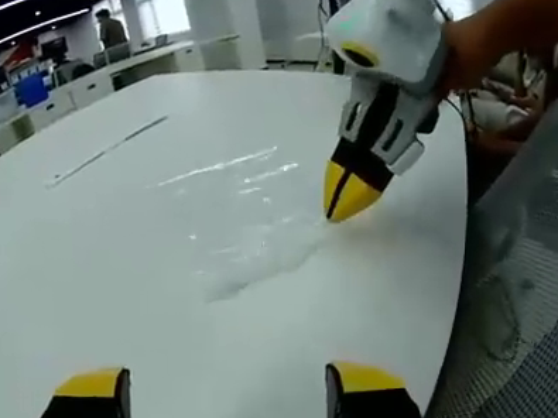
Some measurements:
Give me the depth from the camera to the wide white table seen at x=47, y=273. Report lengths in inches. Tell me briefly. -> Depth: 9.7 in.
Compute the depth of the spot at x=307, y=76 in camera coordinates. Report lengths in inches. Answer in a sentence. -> I'd say 31.9 in.
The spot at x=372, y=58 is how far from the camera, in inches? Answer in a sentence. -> It's roughly 6.8 in from the lens.
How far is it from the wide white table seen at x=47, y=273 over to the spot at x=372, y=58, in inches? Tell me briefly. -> Around 14.3 in.
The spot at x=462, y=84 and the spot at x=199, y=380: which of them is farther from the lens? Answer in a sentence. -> The spot at x=462, y=84 is more distant.
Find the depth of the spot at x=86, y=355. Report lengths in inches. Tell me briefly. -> About 6.9 in from the camera.
